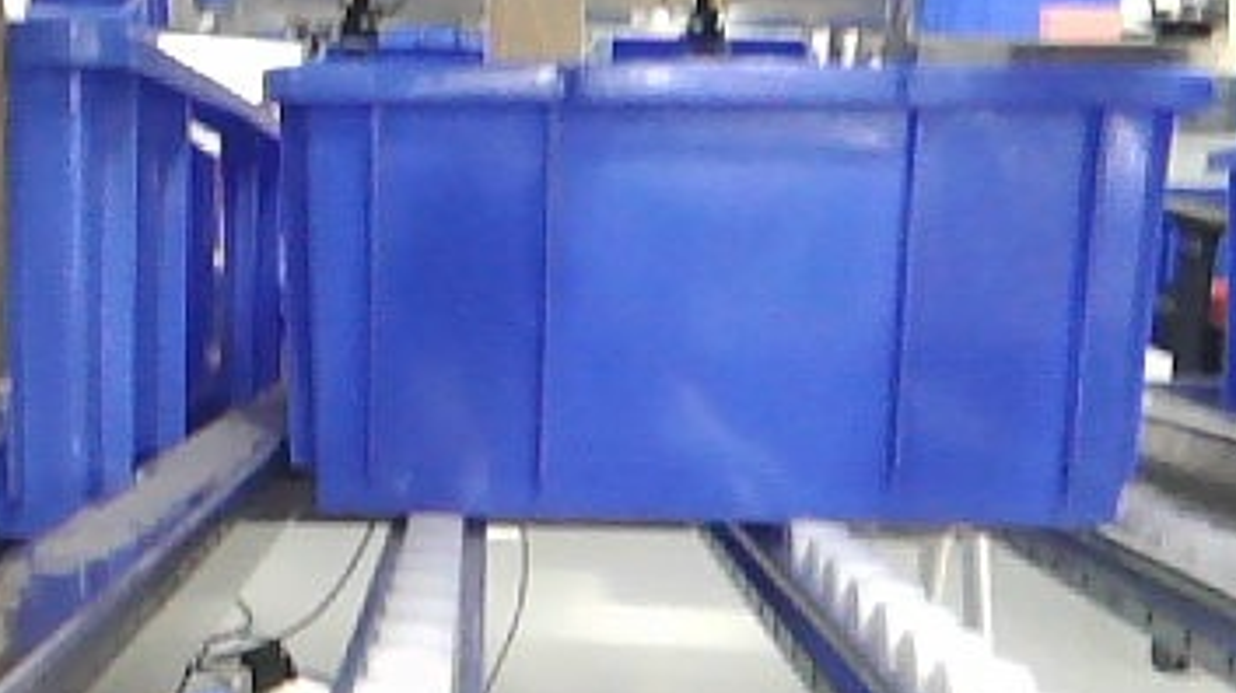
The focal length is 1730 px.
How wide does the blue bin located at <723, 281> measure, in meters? 0.176 meters
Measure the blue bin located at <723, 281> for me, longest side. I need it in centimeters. 33.5 centimeters
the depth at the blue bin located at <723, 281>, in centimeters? 66.1 centimeters
